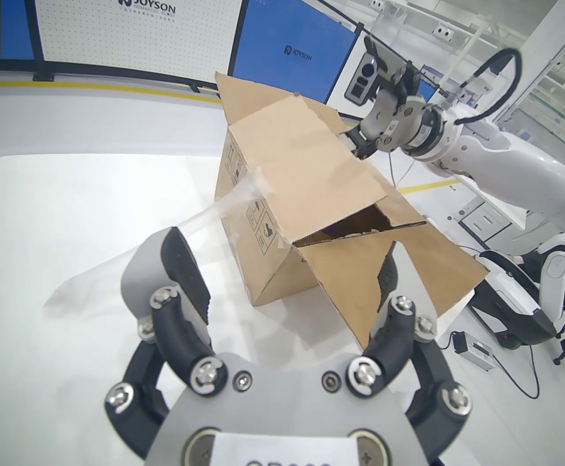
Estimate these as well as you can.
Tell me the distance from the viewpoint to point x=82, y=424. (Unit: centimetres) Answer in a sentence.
Measured from the camera, point x=82, y=424 is 18.4 cm away.
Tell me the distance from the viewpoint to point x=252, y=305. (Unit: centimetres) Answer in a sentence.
Measured from the camera, point x=252, y=305 is 32.5 cm away.
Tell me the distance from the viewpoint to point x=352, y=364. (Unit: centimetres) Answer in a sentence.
Measured from the camera, point x=352, y=364 is 6.1 cm away.
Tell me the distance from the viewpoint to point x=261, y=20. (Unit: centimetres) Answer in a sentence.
Measured from the camera, point x=261, y=20 is 184.7 cm away.
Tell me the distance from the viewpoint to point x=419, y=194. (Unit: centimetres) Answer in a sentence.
Measured from the camera, point x=419, y=194 is 269.7 cm away.
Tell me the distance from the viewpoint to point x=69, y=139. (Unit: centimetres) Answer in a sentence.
Measured from the camera, point x=69, y=139 is 109.7 cm away.
